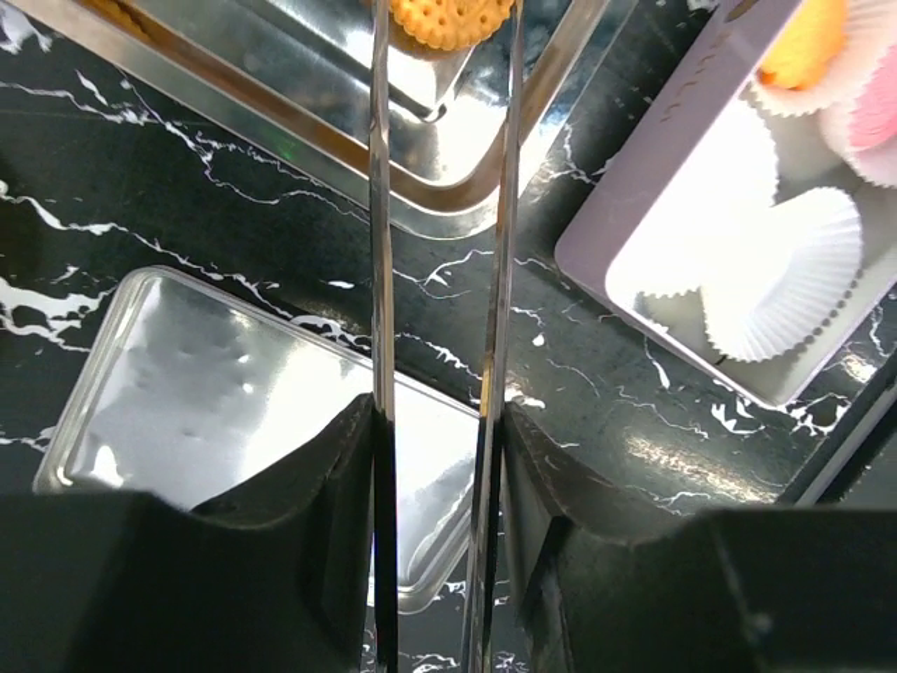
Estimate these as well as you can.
If I drag the cookie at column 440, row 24 straight away from the paper cup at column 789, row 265, which way does it move in the image, left or right? -> Left.
Is it false or true that the paper cup lies on the side of the cookie opposite the left? -> True.
Which side of the image centre is crowded by the box at column 715, row 73, left or right? -> Right.
If a gradient fades the image to black at its top edge, which of the paper cup or the cookie would be dimmed more? -> The cookie.
